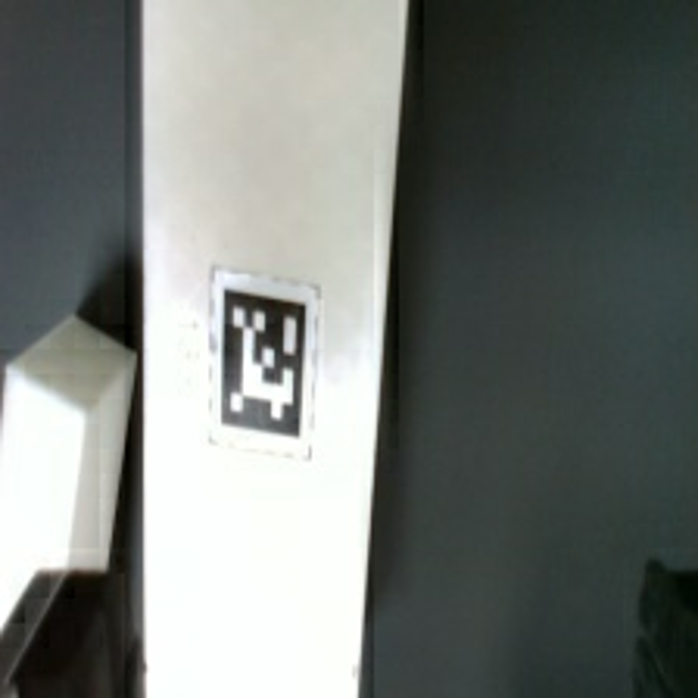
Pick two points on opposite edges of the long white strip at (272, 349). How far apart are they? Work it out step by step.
True size ≈ 5.7 cm
Endpoints: (148, 349), (378, 349)
Size in pixels = 378 - 148 = 230 px
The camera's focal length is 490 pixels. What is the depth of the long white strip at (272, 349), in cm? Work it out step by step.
Depth = focal length * true size / size in pixels = 490 * 5.7 / 230 = 12.1 cm
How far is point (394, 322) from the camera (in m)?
0.152
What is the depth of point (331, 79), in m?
0.112
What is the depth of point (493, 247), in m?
0.148
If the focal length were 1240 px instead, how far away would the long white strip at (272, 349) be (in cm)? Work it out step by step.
Depth = focal length * true size / size in pixels = 1240 * 5.7 / 230 = 30.7 cm
